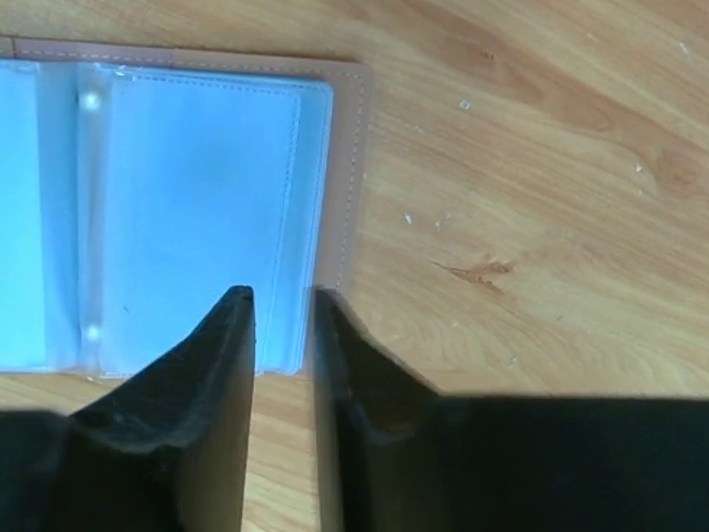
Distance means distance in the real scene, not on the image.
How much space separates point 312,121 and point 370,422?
0.406 feet

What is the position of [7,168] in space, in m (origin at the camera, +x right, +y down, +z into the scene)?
(-0.098, -0.027, 0.165)

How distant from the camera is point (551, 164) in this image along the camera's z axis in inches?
8.41

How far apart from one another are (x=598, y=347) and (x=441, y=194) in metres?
0.093

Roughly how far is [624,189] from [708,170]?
0.104 ft

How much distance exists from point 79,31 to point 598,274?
0.628 ft

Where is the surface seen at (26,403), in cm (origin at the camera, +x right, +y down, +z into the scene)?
(-11.0, 4.6, 19.9)

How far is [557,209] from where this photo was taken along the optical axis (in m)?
0.221

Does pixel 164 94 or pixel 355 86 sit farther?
pixel 355 86

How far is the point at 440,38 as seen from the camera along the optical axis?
0.614 ft

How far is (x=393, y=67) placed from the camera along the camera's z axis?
0.187m

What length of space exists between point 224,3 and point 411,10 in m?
0.055

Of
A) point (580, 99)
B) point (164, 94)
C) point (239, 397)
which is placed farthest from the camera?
point (580, 99)

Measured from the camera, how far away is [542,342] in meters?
0.242

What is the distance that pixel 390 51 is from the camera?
0.607ft

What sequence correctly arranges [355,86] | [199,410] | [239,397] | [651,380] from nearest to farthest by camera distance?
[199,410] < [239,397] < [355,86] < [651,380]

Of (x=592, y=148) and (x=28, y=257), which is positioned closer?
(x=28, y=257)

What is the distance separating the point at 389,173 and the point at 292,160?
0.115 feet

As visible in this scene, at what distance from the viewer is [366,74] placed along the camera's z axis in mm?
185

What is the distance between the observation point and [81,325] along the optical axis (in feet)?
0.627

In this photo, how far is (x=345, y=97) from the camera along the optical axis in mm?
187

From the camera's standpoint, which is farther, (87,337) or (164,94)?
(87,337)

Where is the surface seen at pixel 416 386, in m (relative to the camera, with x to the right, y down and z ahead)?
(0.009, 0.017, 0.091)
